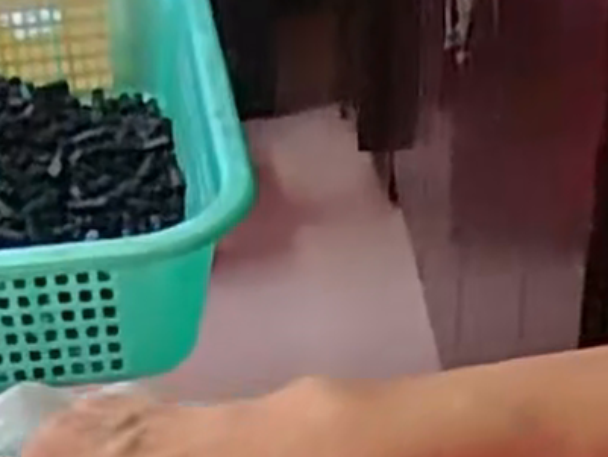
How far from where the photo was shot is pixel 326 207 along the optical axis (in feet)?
6.093

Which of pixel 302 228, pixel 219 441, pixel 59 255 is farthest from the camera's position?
pixel 302 228

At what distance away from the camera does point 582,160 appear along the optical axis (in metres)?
1.357

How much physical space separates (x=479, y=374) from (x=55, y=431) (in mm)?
143

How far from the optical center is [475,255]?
1442 millimetres

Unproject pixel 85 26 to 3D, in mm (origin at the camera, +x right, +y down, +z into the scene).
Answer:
(-152, -141, 843)

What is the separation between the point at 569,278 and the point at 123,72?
2.511 feet

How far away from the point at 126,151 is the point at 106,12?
0.140m

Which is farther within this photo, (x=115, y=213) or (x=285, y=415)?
(x=115, y=213)

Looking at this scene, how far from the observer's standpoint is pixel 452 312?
4.839 feet

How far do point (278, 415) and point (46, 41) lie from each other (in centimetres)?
52.6

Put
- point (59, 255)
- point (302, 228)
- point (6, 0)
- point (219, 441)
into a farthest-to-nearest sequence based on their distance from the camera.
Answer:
1. point (302, 228)
2. point (6, 0)
3. point (59, 255)
4. point (219, 441)

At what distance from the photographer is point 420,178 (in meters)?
1.675

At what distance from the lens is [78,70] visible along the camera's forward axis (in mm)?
852

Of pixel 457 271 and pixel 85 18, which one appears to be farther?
pixel 457 271

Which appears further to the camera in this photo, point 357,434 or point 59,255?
point 59,255

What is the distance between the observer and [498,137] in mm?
1331

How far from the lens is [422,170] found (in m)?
1.662

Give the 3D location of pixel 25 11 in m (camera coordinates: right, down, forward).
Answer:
(-0.194, -0.151, 0.837)

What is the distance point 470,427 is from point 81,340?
0.772 ft

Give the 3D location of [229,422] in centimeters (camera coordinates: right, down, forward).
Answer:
(-2.4, 6.2, 38.3)

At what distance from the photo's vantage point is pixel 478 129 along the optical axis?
4.320ft

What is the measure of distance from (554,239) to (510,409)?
1.060 metres
